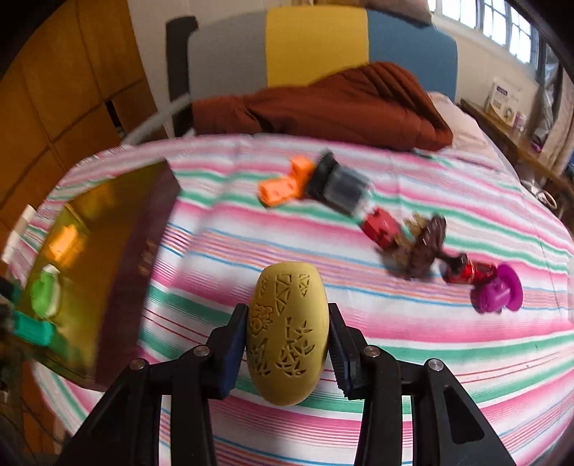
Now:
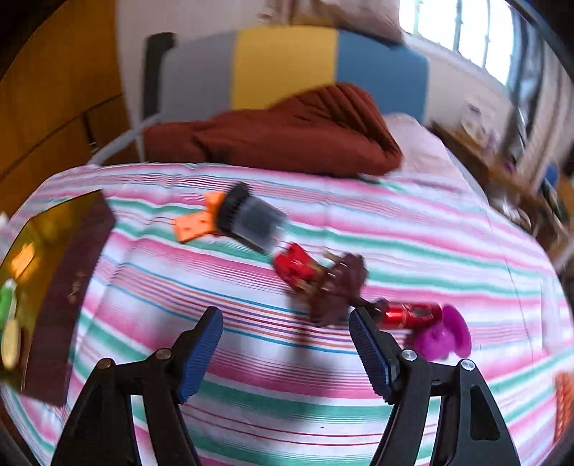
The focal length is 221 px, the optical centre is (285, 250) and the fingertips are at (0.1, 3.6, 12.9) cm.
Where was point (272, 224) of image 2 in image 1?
[363, 190]
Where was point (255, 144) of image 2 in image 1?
[319, 117]
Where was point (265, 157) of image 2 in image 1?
[328, 130]
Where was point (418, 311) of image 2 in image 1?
[480, 269]
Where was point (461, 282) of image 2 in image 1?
[507, 249]
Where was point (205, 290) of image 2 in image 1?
[303, 250]
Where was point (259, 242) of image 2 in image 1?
[348, 206]
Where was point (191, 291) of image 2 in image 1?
[288, 252]
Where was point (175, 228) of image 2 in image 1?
[258, 193]
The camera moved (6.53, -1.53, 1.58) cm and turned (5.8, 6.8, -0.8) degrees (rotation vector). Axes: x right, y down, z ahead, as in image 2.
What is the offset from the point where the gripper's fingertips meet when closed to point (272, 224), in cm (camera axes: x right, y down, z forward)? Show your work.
Same point in image 1: (363, 190)
Lens distortion: too large to triangulate
Estimated depth ~ 20.3 cm
Right of the camera = (x - centre x) * depth / focal length = (272 - 285) * 20.3 / 221 = -1.2 cm
Down from the camera = (y - centre y) * depth / focal length = (224 - 250) * 20.3 / 221 = -2.4 cm
Offset = (right, down, depth) - fingertips = (-1.2, -2.4, 20.3) - (0.1, 3.6, 12.9) = (-1.3, -6.0, 7.4) cm
Between the fingers? no
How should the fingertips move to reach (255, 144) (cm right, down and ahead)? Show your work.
Same point in image 1: (319, 117)
Lens distortion: too large to triangulate
Estimated depth ~ 30.6 cm
Right of the camera ~ -4.5 cm
Down from the camera ~ -16.0 cm
Offset = (right, down, depth) - fingertips = (-4.5, -16.0, 30.6) - (0.1, 3.6, 12.9) = (-4.6, -19.6, 17.7) cm
Between the fingers? no
